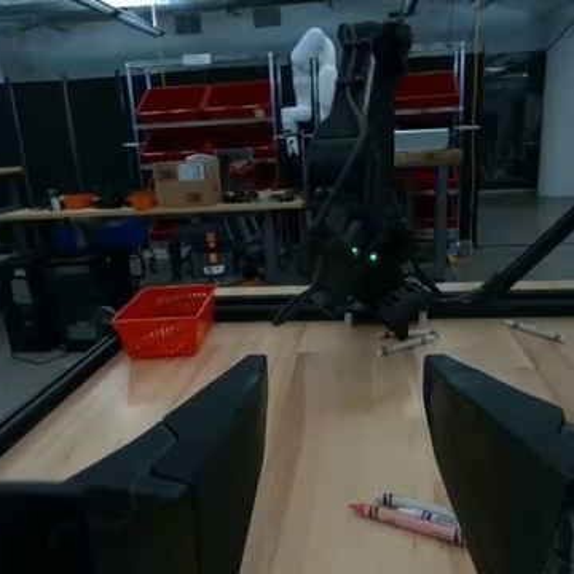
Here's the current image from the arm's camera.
From the fingertips, the distance to the pink crayon located at <386, 515> comes to 0.298 meters.
